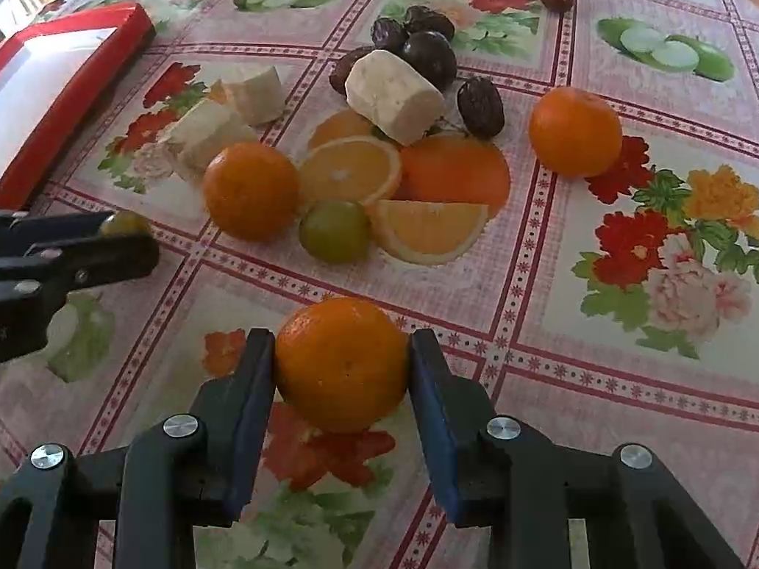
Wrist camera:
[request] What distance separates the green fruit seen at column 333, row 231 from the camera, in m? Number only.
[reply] 0.152
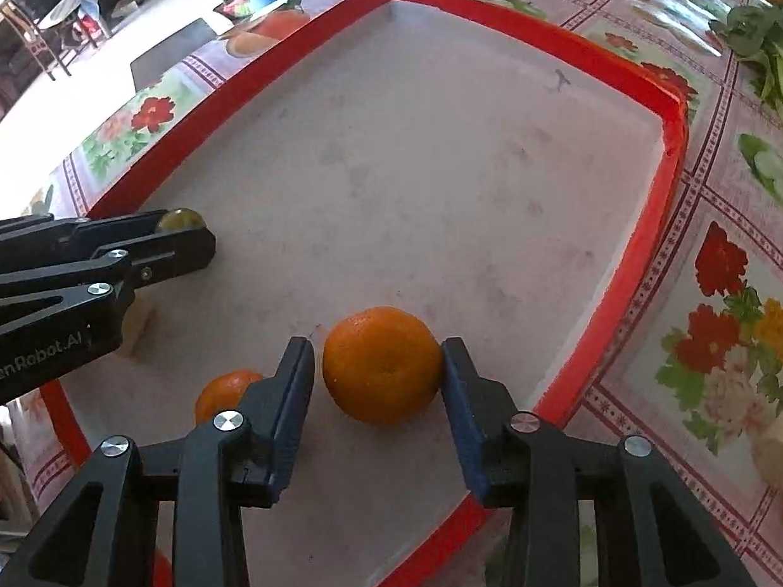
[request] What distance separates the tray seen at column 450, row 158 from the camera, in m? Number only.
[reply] 0.169
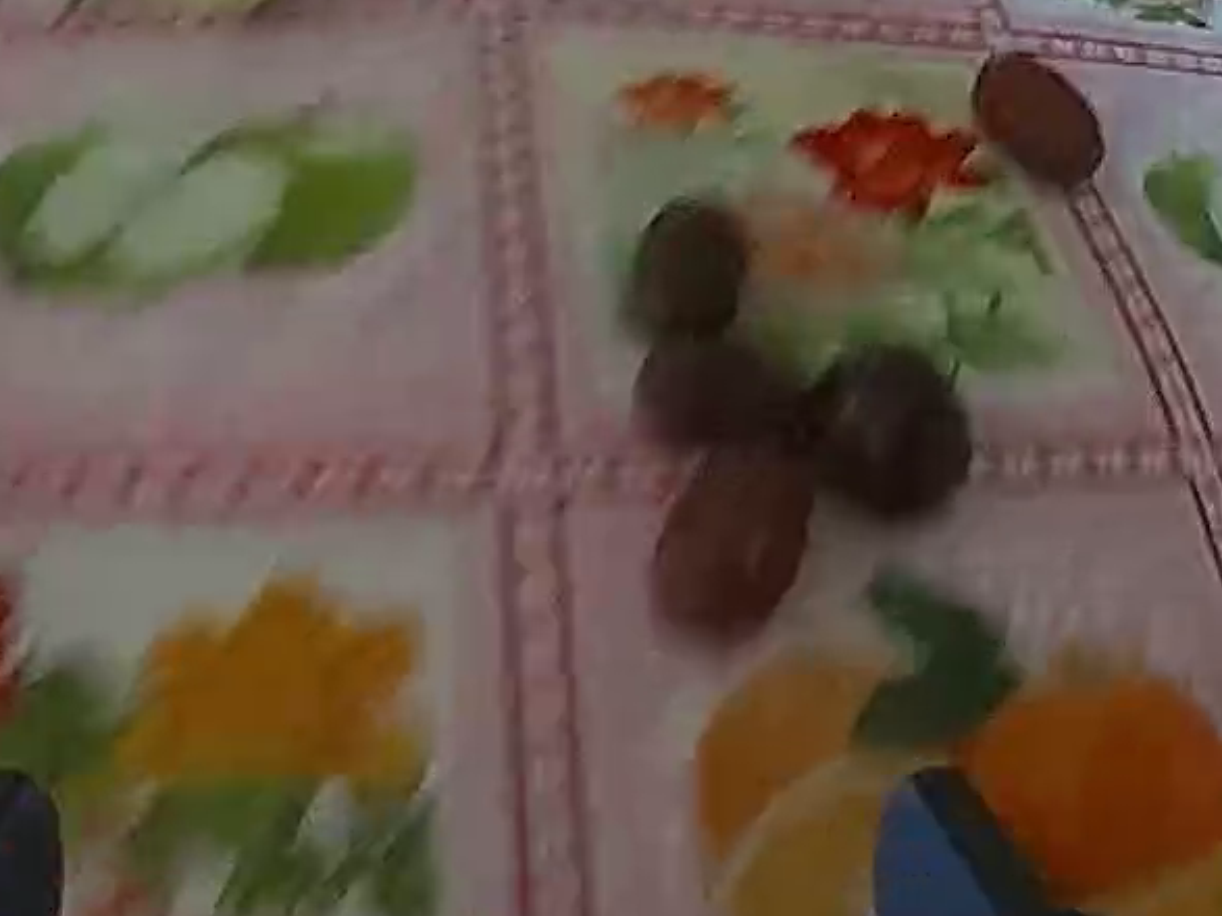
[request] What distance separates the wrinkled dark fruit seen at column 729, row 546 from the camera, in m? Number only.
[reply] 0.173
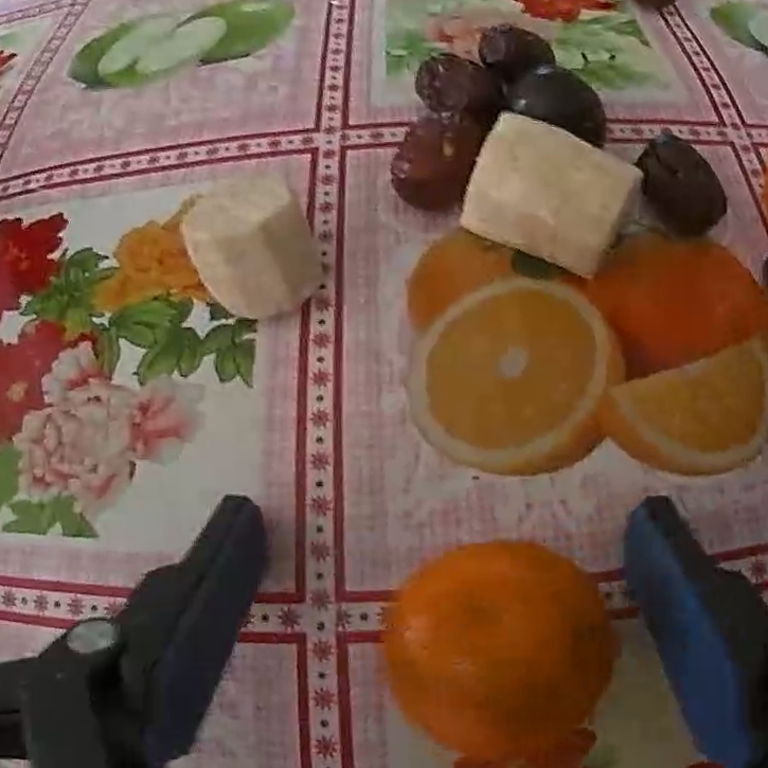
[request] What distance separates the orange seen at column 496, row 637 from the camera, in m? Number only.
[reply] 0.086
